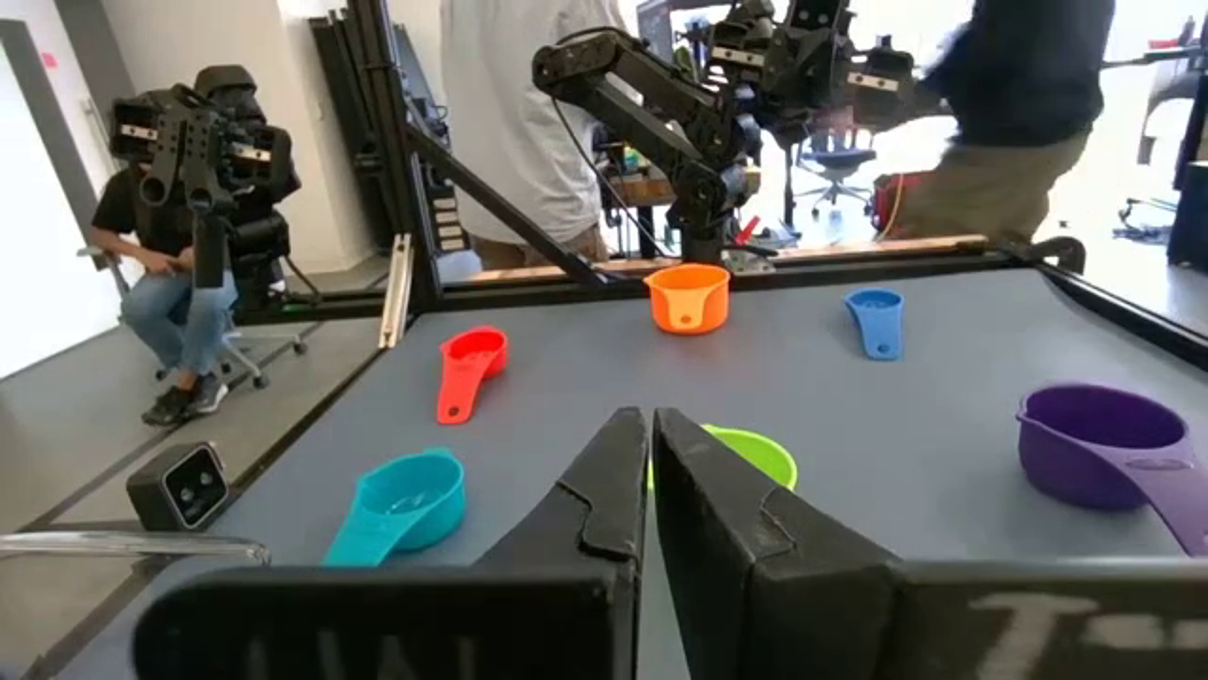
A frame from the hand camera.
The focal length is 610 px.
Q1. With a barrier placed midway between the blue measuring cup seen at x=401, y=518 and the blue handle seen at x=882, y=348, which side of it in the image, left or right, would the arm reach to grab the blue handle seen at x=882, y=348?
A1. right

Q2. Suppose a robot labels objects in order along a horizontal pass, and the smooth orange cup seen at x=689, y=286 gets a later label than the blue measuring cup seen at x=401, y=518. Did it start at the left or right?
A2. left

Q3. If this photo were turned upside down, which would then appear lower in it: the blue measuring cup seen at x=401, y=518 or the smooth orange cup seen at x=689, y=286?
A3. the smooth orange cup

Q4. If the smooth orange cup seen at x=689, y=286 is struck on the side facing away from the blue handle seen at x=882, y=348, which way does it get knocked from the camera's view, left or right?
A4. right

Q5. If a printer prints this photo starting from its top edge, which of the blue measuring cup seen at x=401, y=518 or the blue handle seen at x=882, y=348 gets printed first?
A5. the blue handle

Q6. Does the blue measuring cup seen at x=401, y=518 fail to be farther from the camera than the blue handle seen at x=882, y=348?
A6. yes

